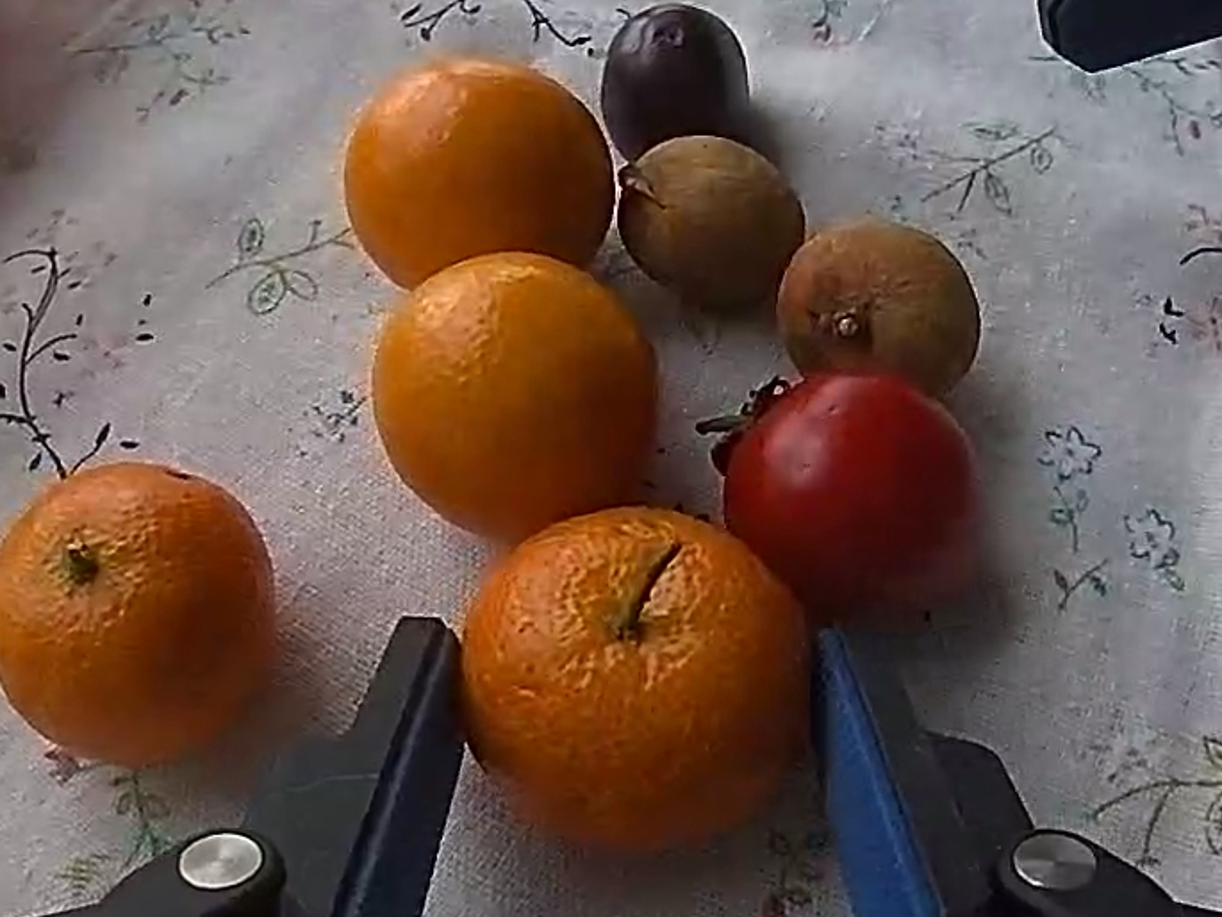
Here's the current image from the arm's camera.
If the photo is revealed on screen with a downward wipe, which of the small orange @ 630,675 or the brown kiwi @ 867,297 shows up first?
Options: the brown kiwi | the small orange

the brown kiwi

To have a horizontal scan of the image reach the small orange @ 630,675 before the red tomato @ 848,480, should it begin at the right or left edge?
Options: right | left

left

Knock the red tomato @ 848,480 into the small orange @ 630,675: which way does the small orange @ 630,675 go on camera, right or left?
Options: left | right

left

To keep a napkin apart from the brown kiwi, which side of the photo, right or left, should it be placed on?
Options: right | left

left

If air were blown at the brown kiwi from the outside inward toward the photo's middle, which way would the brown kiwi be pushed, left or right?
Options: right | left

left

